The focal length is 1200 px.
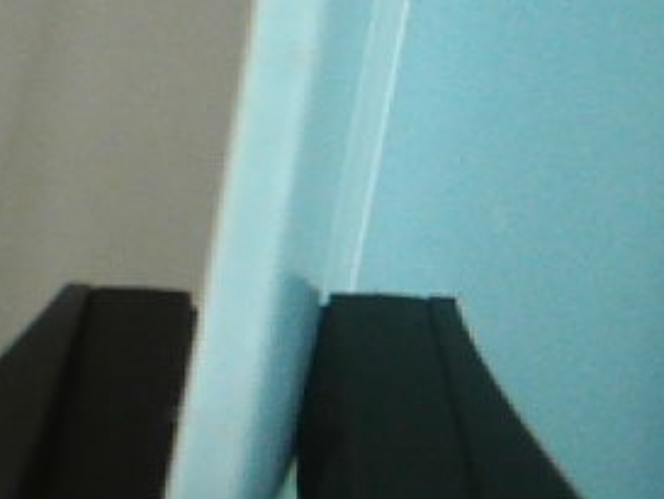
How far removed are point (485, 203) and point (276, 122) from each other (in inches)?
5.01

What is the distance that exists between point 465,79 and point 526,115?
0.042 feet

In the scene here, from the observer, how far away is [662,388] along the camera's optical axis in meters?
0.227

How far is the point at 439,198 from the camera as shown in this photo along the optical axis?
8.57 inches

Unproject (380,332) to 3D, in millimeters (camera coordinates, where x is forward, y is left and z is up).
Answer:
(110, -4, -7)

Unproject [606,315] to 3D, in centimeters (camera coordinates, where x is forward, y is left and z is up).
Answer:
(22.3, -4.9, -1.1)

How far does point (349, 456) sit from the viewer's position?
9.3 centimetres

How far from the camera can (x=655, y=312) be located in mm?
224

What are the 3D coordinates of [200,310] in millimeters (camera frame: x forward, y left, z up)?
(101, 11, -5)

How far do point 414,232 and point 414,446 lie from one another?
124 millimetres

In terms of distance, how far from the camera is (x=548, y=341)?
224mm

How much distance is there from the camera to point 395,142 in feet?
0.712

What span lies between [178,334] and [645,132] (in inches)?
5.35

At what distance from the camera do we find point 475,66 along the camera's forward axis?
21.7 centimetres

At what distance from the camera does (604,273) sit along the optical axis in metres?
0.221

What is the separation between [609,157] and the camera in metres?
0.219
